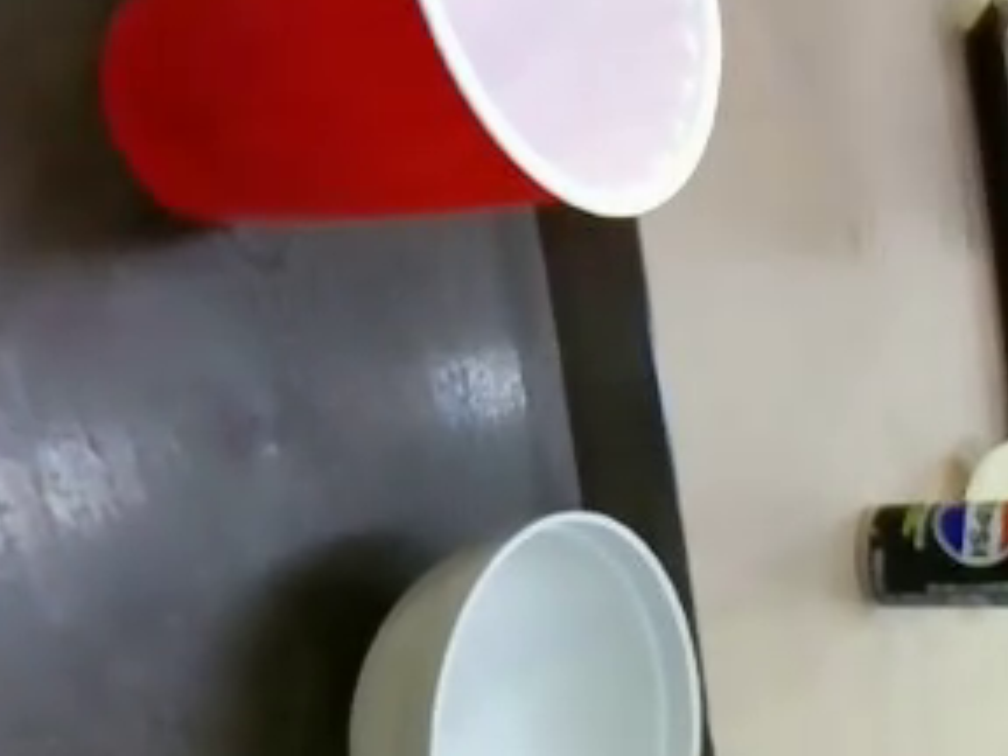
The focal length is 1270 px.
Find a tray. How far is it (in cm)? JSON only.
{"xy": [78, 481], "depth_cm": 24.2}
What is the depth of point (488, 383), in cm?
36.0
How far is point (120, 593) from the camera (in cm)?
25.2
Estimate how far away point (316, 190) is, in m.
0.232
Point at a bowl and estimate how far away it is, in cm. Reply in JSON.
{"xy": [530, 708], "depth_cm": 35.3}
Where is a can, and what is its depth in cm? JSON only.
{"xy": [932, 551], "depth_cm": 58.6}
